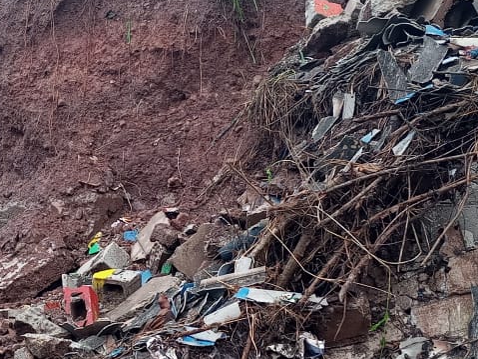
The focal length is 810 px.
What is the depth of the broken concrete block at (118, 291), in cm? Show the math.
Endpoints: (100, 303), (141, 271)
Physical size ≈ 37.4 cm
Size in pixels = √((141 − 100)² + (303 − 271)²) = 52 px
Distance = focal length × physical size ÷ size in pixels = 810 × 37.4 ÷ 52 = 582.6 cm
